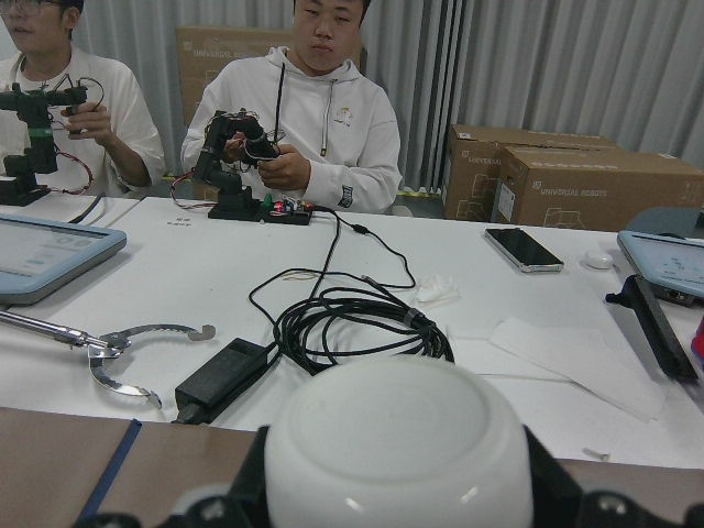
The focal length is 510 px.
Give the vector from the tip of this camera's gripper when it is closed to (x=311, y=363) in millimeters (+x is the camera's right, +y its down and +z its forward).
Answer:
(-62, 60, 443)

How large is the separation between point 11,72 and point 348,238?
104.2cm

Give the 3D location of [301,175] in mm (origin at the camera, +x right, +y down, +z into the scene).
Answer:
(-123, -209, 1205)

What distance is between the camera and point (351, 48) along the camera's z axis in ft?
4.295

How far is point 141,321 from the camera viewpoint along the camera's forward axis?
2.235ft

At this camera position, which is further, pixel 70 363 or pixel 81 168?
pixel 81 168

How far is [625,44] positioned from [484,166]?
111.7 centimetres

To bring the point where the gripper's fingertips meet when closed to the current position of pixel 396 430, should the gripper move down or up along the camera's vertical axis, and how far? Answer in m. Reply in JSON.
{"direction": "up", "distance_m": 0.021}

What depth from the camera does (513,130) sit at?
121.85 inches

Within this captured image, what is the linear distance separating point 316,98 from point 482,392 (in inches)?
51.10

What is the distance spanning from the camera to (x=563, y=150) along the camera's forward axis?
2.704 m

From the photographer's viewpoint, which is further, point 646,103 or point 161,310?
point 646,103

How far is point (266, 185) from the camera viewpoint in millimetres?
1191

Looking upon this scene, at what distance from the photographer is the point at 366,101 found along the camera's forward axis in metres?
1.379

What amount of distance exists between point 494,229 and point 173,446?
759mm

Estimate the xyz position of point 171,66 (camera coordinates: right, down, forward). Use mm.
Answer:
(-1086, -1170, 3028)

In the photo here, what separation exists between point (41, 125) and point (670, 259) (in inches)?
45.88

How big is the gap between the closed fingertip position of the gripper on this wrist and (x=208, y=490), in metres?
0.264

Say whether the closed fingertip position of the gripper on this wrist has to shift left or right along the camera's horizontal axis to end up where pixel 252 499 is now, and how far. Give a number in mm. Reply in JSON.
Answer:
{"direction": "left", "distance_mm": 34}

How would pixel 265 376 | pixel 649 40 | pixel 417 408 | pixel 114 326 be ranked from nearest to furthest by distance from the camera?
1. pixel 417 408
2. pixel 265 376
3. pixel 114 326
4. pixel 649 40

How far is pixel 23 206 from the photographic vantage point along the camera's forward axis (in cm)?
99.3

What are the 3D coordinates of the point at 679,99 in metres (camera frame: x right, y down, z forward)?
(1.941, -0.983, 3.040)

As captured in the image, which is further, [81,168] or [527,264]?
[81,168]

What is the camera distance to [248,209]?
1005 millimetres

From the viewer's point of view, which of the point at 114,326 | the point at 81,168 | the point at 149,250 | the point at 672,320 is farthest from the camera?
the point at 81,168

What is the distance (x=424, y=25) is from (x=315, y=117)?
1.951 m

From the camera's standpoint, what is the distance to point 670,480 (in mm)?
400
